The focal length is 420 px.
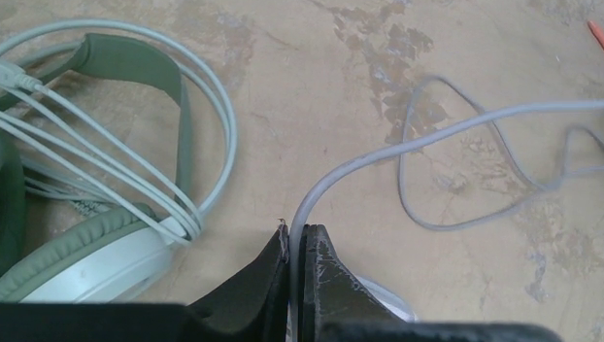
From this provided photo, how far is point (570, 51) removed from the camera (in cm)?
56.3

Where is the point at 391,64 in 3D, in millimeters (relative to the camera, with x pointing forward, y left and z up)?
(444, -98, 115)

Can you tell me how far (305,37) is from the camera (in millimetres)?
411

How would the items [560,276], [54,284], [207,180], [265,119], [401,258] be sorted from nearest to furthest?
[54,284]
[207,180]
[265,119]
[401,258]
[560,276]

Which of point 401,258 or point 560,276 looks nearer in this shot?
point 401,258

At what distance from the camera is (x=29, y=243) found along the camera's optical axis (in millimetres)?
302

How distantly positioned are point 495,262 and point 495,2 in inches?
13.06

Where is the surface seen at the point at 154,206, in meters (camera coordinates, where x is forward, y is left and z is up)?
(0.325, 0.111, -0.027)

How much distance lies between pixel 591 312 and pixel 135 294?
0.52 metres

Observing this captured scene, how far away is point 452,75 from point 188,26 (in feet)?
0.96

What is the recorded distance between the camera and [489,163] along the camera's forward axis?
1.545ft

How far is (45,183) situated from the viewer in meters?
0.31

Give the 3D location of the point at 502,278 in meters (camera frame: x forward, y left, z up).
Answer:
(0.450, -0.223, -0.119)

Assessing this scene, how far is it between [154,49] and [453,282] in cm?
35.4

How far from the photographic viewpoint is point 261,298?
0.09 m

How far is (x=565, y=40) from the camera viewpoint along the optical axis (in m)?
0.56

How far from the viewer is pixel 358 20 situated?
1.436 feet

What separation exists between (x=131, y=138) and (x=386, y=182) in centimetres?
23.7

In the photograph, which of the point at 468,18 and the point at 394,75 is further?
the point at 468,18

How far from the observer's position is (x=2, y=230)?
0.898 feet

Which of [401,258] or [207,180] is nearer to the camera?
[207,180]

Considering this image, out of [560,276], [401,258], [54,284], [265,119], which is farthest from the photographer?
[560,276]

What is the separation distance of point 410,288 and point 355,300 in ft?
1.13
